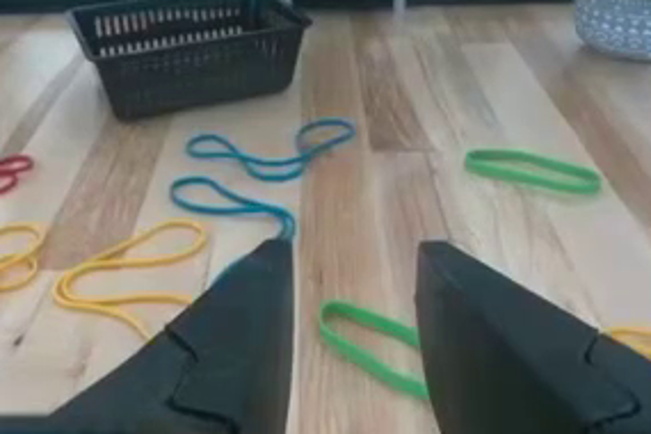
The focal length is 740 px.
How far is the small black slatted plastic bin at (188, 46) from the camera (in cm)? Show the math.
Actual size ≈ 14.2 cm
Edges: (97, 65), (303, 33)
Size in the image = √((303 − 97)² + (65 − 33)²) = 208 px
Distance = focal length × actual size ÷ size in the image = 740 × 14.2 ÷ 208 = 50.5 cm
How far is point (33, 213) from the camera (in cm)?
40.8
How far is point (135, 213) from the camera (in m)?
0.41
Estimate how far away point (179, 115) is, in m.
0.51
